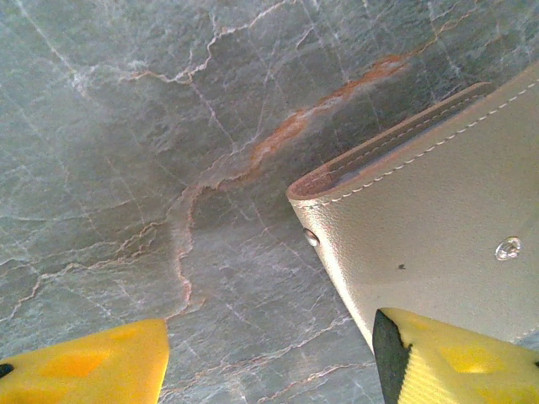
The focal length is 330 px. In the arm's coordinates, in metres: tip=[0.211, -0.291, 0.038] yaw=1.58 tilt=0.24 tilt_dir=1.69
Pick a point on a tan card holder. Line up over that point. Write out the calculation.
Tan card holder: at (419, 219)
Where the gripper would land: (252, 271)
Offset right in the image ≈ 0.046 m
Offset up in the image ≈ 0.026 m
Image right, in the arm's axes = (cos(yaw), sin(yaw)) = (cos(1.58), sin(1.58)) = (-0.009, 1.000)
Image up, in the arm's axes = (-sin(yaw), cos(yaw)) = (-1.000, -0.009)
Move = offset right × image right + offset up × image up = 0.046 × (-0.009, 1.000) + 0.026 × (-1.000, -0.009) = (-0.026, 0.046) m
Target = tip + move = (0.211, -0.291) + (-0.026, 0.046) = (0.185, -0.245) m
Length of the move = √((-0.026)² + 0.046²) = 0.053 m
Already lined up (within 0.02 m)? 0.053 ≥ 0.02, so no
